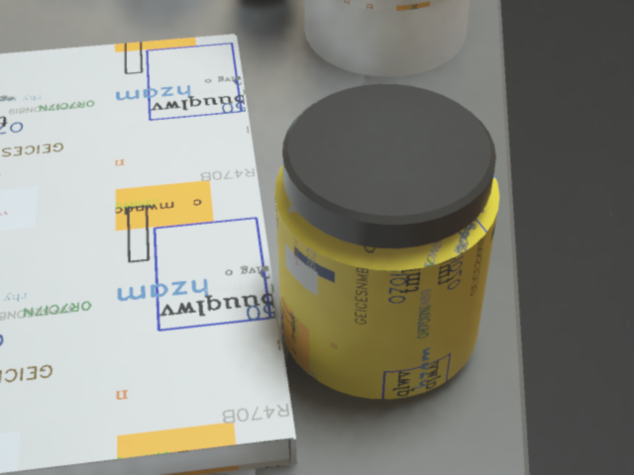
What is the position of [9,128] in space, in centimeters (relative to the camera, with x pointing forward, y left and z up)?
(48.8, 14.3, 5.1)

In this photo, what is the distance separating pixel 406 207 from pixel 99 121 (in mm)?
209

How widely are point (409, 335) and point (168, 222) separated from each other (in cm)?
12.9

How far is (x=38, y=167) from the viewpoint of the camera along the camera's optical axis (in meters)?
0.47

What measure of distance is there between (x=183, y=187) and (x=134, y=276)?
0.06m

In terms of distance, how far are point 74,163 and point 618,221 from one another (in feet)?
3.72

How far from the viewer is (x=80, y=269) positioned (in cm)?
42.4

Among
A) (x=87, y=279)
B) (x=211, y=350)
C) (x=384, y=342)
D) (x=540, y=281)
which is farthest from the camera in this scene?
(x=540, y=281)

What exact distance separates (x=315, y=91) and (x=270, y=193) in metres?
0.08

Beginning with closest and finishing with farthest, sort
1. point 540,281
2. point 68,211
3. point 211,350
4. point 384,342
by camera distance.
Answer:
point 384,342 → point 211,350 → point 68,211 → point 540,281

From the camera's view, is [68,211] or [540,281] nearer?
[68,211]

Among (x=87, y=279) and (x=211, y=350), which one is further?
(x=87, y=279)

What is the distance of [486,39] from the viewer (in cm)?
56.6

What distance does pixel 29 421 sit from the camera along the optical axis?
0.37 m

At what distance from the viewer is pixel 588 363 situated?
4.250 feet

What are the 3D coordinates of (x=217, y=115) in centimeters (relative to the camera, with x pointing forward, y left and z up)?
(49.4, 4.7, 5.8)

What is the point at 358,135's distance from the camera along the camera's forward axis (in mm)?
359

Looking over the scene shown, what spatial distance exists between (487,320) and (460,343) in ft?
0.14

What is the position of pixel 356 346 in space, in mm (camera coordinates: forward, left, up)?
(372, -14, -39)

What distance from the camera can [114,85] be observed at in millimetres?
510

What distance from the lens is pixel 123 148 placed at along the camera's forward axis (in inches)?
18.78

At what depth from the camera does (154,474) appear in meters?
0.38
